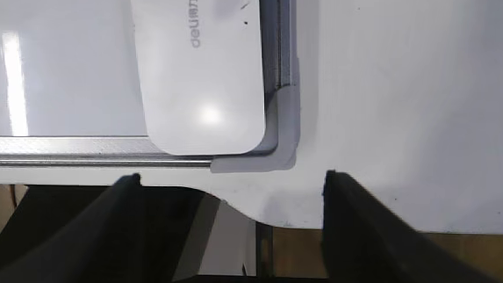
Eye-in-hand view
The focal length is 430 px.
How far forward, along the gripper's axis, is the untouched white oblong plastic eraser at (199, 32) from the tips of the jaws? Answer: Roughly 10.2 centimetres.
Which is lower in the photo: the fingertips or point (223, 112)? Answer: The fingertips are lower in the photo.
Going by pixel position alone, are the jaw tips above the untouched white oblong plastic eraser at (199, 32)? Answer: No.
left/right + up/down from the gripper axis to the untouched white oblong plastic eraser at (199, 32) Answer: Go 1.3 centimetres left and 2.3 centimetres up.
